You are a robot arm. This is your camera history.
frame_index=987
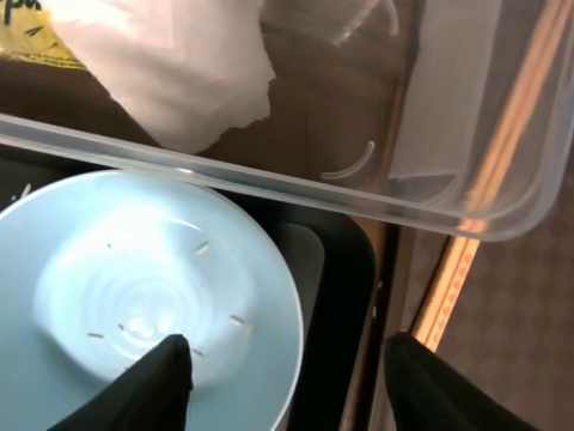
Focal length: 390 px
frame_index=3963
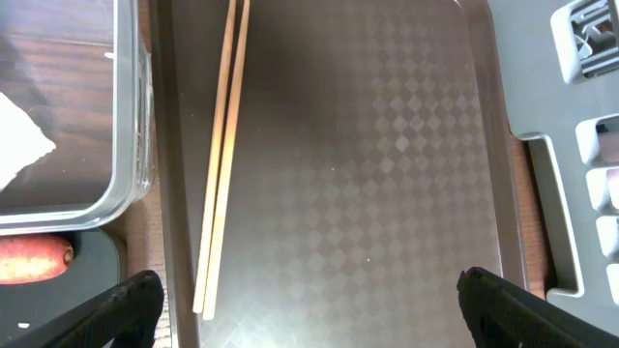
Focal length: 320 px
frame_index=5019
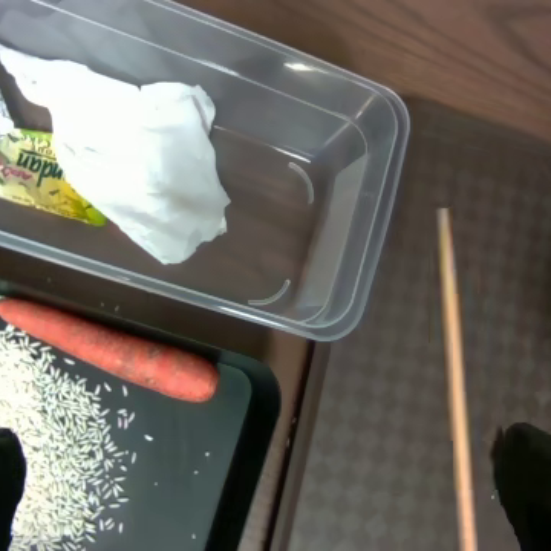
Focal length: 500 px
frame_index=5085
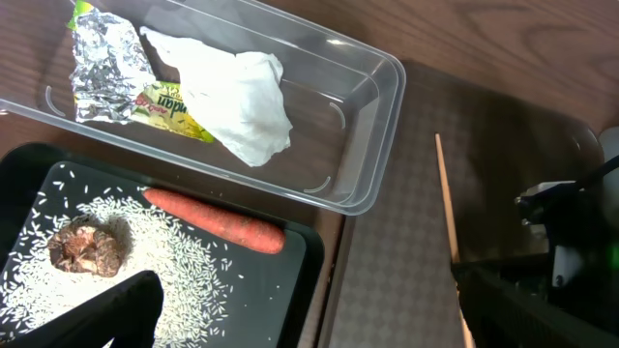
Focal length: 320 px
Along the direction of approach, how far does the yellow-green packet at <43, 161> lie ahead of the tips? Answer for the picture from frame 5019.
Approximately 228 mm.
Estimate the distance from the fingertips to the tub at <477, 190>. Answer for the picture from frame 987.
roughly 73 mm
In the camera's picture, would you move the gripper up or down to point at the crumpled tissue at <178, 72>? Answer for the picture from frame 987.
Head up to aim at the crumpled tissue at <178, 72>.
